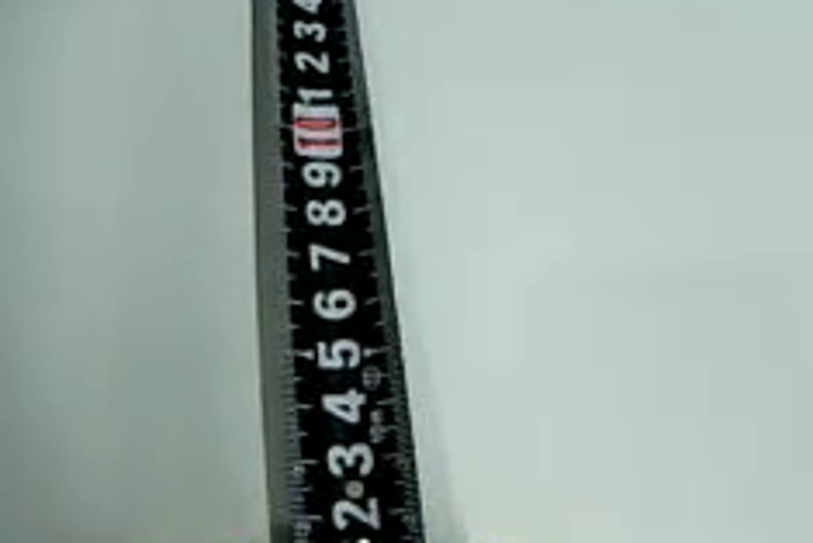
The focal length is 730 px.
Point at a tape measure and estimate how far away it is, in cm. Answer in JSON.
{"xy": [344, 461], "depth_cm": 12.6}
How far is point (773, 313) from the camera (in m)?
0.149
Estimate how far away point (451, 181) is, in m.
0.165
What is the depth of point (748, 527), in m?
0.127
